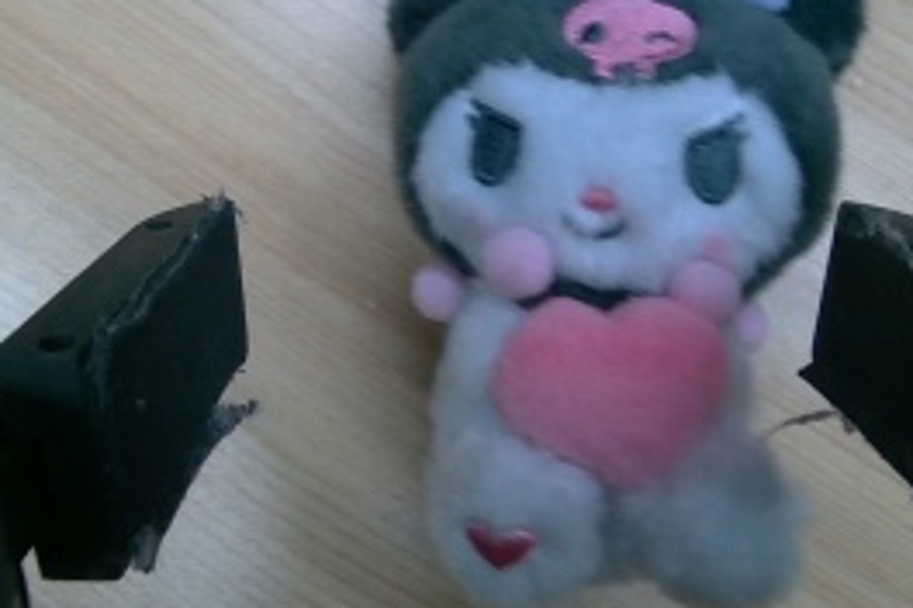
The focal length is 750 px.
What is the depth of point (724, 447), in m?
0.10
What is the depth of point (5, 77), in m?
0.15
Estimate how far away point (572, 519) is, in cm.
9.4
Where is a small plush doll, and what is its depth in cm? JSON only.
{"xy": [627, 57], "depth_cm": 10.9}
